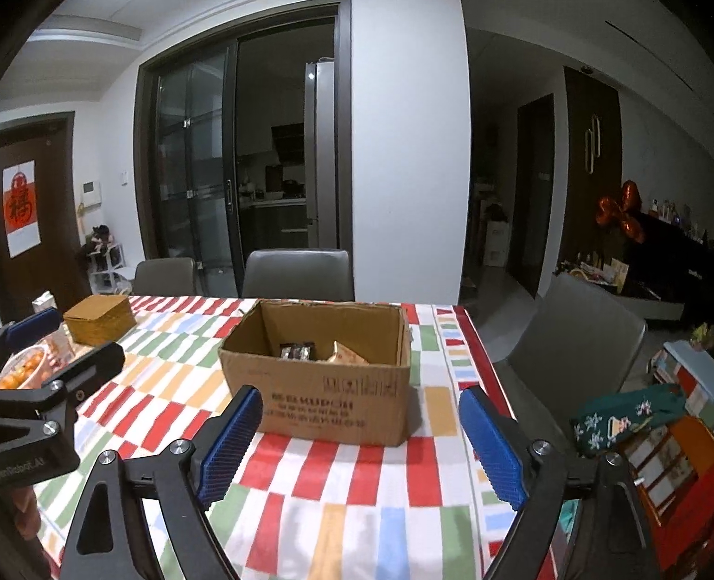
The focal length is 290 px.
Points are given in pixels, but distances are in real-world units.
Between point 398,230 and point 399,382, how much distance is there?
1242mm

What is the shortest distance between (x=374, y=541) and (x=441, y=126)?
5.018ft

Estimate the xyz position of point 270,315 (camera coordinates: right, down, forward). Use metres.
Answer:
(-0.140, 0.040, 0.452)

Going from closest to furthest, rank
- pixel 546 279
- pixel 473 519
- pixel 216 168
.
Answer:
1. pixel 473 519
2. pixel 216 168
3. pixel 546 279

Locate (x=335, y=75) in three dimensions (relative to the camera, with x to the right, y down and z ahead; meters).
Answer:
(-0.112, -1.112, 1.174)

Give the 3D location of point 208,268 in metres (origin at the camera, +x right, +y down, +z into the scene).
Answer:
(-1.052, -0.163, 1.835)

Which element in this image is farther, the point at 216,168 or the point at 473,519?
the point at 216,168

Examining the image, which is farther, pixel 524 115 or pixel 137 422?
pixel 524 115

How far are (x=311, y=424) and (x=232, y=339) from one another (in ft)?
0.509

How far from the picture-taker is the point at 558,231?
6.692ft

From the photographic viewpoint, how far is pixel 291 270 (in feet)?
2.993

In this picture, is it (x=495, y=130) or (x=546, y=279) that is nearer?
(x=546, y=279)

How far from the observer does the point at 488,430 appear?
8.4cm

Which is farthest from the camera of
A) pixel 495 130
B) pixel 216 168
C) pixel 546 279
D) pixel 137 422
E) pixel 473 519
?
pixel 495 130

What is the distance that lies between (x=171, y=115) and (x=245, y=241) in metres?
1.128

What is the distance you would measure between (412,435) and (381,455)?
5.9 cm

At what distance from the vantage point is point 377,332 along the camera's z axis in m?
0.442

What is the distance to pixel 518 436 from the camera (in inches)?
2.93

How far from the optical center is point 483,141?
325.3 cm

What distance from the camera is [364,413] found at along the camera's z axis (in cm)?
32.3

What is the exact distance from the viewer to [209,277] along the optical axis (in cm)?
187.0

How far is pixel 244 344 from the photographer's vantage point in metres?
0.391

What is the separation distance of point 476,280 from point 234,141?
268.1cm
